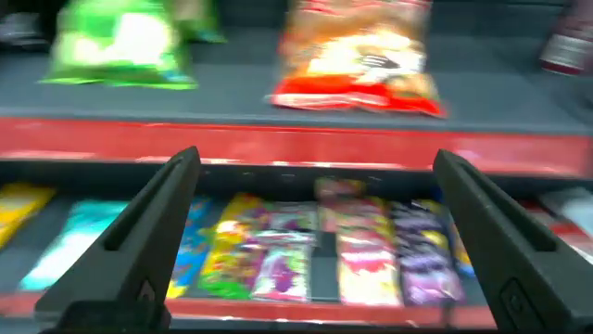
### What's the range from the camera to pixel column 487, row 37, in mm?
519 millimeters

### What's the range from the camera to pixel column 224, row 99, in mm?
334 millimeters

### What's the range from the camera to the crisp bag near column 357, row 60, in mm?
314 millimeters

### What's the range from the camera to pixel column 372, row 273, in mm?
614 millimeters

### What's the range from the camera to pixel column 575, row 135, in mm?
312 millimeters

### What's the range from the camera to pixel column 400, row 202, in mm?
754 millimeters

